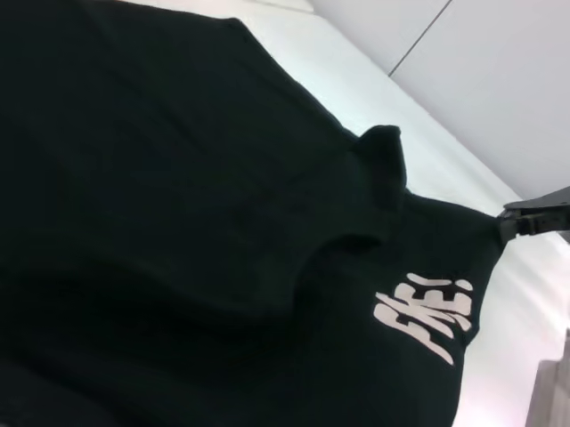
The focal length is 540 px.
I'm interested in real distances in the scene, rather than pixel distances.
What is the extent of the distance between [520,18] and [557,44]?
0.068m

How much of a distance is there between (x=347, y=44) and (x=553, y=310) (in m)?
0.551

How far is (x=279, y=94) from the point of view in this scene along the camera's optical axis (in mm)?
564

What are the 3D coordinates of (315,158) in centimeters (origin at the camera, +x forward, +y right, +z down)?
(50.7, 3.4, -5.4)

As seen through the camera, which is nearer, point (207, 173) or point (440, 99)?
point (207, 173)

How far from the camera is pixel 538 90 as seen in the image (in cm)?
85.7

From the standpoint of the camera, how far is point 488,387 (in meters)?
0.413

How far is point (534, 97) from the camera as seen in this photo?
862mm

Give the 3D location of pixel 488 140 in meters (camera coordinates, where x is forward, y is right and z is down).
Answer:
(0.908, 0.348, -0.125)

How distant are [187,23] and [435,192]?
0.344 meters

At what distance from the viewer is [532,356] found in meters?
0.491

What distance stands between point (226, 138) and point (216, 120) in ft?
0.070

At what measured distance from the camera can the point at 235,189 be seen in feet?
1.330

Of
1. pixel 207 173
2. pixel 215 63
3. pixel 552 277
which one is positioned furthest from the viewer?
pixel 552 277

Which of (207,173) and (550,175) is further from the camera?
(550,175)

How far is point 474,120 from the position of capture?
2.987 ft

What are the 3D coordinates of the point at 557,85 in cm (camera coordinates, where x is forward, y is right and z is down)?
(84.4, 42.9, -20.1)

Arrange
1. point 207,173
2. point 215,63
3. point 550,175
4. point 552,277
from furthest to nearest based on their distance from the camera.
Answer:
point 550,175
point 552,277
point 215,63
point 207,173

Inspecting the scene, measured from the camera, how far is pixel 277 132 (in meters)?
0.503

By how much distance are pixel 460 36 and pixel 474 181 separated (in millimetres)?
264

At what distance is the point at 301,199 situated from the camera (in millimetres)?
438

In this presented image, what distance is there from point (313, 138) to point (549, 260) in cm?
39.3
